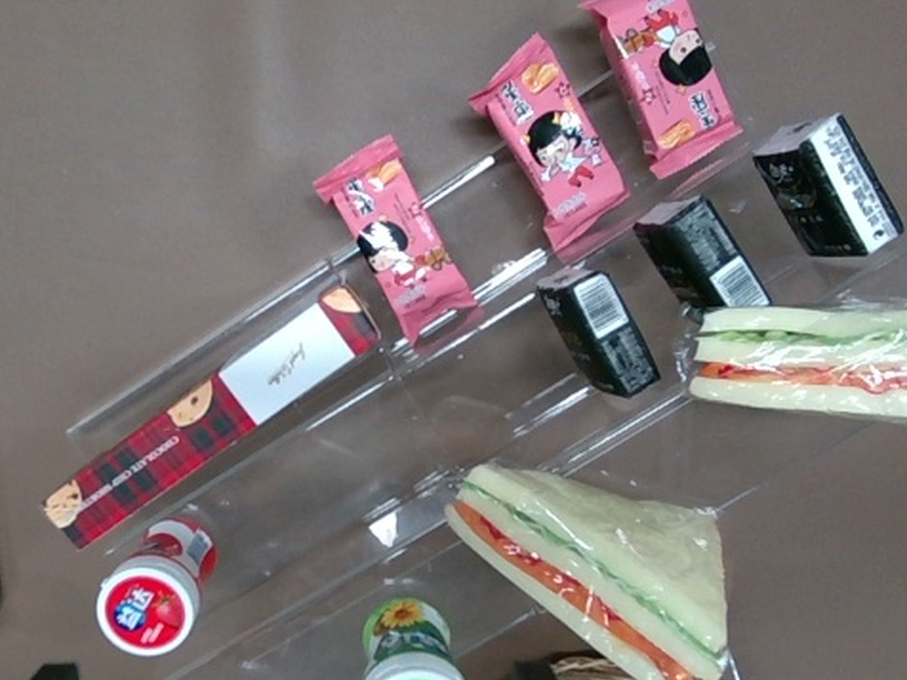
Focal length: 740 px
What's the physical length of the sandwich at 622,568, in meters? 0.13 meters.
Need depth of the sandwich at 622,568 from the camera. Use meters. 0.34 meters.
